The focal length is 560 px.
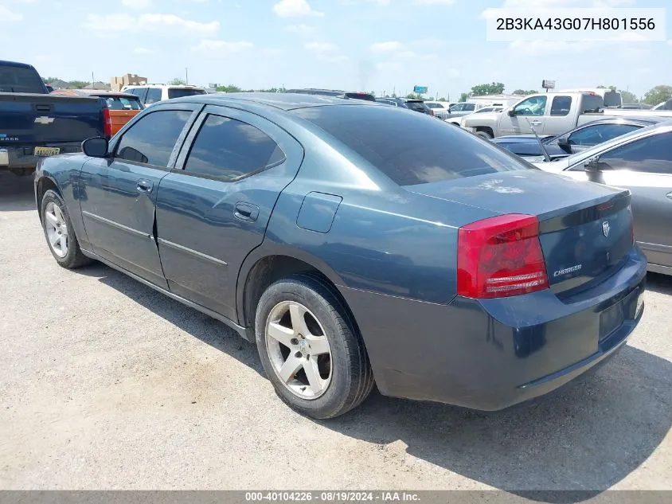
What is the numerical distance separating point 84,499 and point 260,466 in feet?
2.43

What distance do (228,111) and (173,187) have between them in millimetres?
586

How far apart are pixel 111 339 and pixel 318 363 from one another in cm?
172

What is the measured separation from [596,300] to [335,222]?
3.94ft

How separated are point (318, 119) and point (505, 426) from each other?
75.2 inches

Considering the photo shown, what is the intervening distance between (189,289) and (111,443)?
3.61 feet

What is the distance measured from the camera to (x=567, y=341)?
91.1 inches

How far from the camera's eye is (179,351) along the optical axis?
3620mm

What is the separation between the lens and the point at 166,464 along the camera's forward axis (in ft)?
8.33

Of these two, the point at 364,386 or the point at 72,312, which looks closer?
the point at 364,386

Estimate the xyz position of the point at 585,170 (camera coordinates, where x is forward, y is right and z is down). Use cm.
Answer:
(506, 227, -74)

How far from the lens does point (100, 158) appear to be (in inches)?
169

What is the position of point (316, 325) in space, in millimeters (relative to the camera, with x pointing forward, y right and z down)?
(2809, -98, 369)

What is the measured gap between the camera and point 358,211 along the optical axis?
2.50 m

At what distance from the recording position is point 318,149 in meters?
2.84

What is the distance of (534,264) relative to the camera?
2257 mm

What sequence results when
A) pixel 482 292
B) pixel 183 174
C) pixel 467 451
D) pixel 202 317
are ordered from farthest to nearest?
pixel 202 317, pixel 183 174, pixel 467 451, pixel 482 292

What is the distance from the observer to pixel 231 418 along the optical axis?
290 cm

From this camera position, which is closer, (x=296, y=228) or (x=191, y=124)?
(x=296, y=228)

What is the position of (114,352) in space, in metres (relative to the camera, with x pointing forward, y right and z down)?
(3.59, -1.43, 0.65)

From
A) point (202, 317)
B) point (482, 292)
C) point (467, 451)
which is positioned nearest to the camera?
point (482, 292)

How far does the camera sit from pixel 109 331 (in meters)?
3.90
